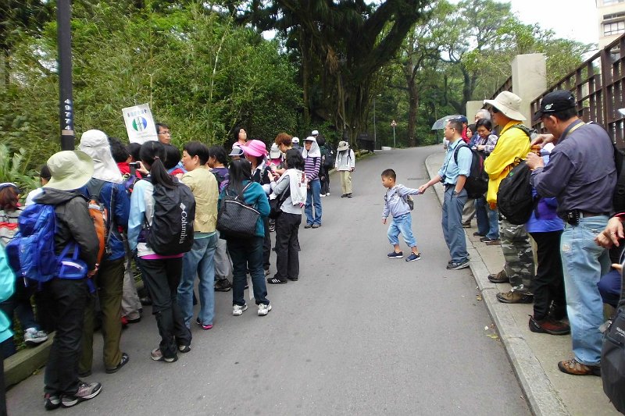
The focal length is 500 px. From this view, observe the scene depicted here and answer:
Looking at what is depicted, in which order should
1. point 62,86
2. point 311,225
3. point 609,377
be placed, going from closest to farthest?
point 609,377, point 62,86, point 311,225

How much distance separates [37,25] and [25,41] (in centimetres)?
334

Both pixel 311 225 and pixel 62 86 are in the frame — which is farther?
pixel 311 225

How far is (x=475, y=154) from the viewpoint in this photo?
680 centimetres

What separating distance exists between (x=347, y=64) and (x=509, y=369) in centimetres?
2167

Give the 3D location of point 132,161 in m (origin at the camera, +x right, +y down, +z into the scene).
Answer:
(-2.00, -0.51, 5.53)

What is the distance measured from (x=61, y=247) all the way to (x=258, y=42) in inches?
630

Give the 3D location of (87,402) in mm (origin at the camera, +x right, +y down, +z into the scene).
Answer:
(-1751, 1511, 3877)

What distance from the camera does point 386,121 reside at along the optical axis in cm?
4975

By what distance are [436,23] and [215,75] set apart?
106 ft

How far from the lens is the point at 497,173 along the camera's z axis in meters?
5.04

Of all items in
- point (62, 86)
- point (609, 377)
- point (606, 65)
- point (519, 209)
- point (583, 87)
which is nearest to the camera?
point (609, 377)

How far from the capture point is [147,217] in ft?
14.4

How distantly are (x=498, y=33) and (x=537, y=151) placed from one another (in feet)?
84.1

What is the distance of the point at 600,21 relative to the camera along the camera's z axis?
5694 cm

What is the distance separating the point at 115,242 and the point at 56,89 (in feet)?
24.3

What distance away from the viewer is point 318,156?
1084 centimetres

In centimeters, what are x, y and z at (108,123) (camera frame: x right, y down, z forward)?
(-402, -167, 987)

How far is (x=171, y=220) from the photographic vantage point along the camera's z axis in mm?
4297

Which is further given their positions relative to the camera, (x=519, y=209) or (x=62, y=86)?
(x=62, y=86)

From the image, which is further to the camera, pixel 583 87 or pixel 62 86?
pixel 583 87

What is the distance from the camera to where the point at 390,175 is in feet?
24.9

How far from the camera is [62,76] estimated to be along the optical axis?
17.4 feet
